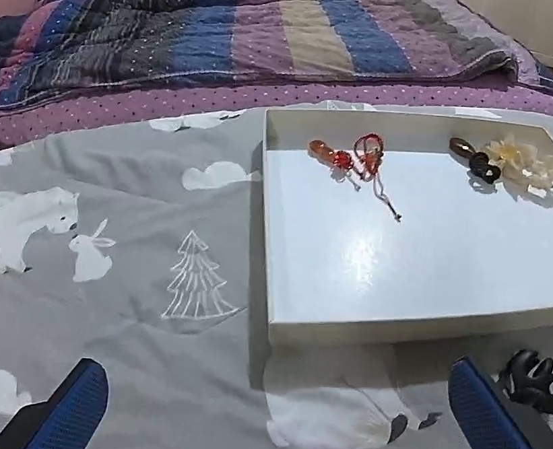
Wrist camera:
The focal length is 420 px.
I'm trying to figure out if the spot at (471, 380) or the spot at (516, 147) is closer to the camera. Which?
A: the spot at (471, 380)
B: the spot at (516, 147)
Answer:
A
Less than 80 inches between the lens and the spot at (221, 10)?
A: No
B: Yes
Answer:
B
With the spot at (19, 139) as zero, what's the depth of the spot at (409, 21)?
A: 13 inches
B: 28 inches
Answer:
A
How much distance lies between the spot at (409, 21) and the spot at (19, 139), point to point?
A: 52 inches
B: 82 inches
Answer:
A
how far between the spot at (54, 277) and the spot at (221, 10)
A: 27 inches
B: 53 inches
Answer:
B
What distance separates the spot at (81, 233) from the camera?
A: 4 inches
B: 13 inches
C: 7 inches
D: 25 inches
Answer:
B
